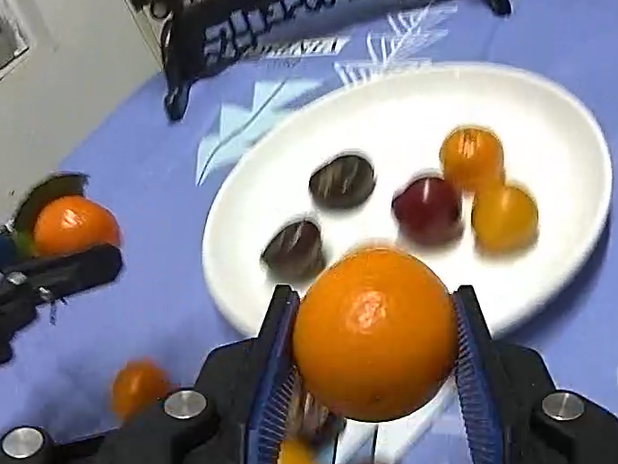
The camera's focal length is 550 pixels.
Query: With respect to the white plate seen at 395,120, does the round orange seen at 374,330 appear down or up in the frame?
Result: down
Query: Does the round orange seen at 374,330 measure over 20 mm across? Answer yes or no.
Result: yes
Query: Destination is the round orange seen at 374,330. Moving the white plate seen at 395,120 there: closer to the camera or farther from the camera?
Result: closer
